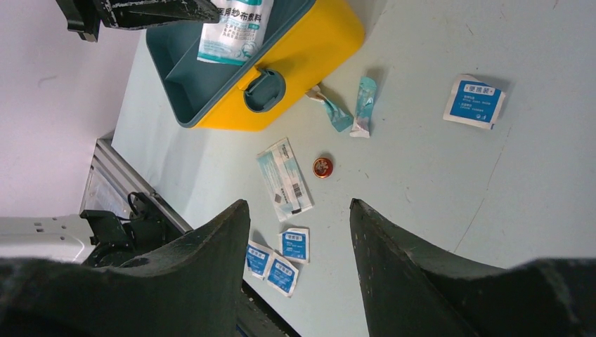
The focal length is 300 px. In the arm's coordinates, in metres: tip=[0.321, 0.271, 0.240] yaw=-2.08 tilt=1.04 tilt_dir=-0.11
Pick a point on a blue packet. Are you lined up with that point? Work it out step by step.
Blue packet: at (367, 91)
Where the gripper would land if lowered straight down: (409, 190)
Error right in the picture ≈ -0.042 m
Error up in the picture ≈ 0.114 m
Picture right, in the arm's axes = (cos(yaw), sin(yaw)) = (cos(-2.08), sin(-2.08)) = (-0.487, -0.873)
Picture up, in the arm's axes = (-sin(yaw), cos(yaw)) = (0.873, -0.487)
Move = error right · picture right + error up · picture up = -0.042 · (-0.487, -0.873) + 0.114 · (0.873, -0.487) = (0.120, -0.019) m
Target = tip + move = (0.321, 0.271) + (0.120, -0.019) = (0.441, 0.252) m
Length of the move = √(0.120² + (-0.019)²) = 0.121 m
Lined up (within 0.02 m)? 0.121 ≥ 0.02, so no
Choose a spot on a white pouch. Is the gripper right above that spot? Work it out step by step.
White pouch: at (232, 38)
Where the gripper would land if lowered straight down: (409, 190)
Error right in the picture ≈ -0.116 m
Error up in the picture ≈ 0.140 m
Picture right, in the arm's axes = (cos(yaw), sin(yaw)) = (cos(-2.08), sin(-2.08)) = (-0.487, -0.873)
Picture up, in the arm's axes = (-sin(yaw), cos(yaw)) = (0.873, -0.487)
Move = error right · picture right + error up · picture up = -0.116 · (-0.487, -0.873) + 0.140 · (0.873, -0.487) = (0.179, 0.033) m
Target = tip + move = (0.321, 0.271) + (0.179, 0.033) = (0.500, 0.304) m
Length of the move = √(0.179² + 0.033²) = 0.182 m
Lined up (within 0.02 m)? 0.182 ≥ 0.02, so no
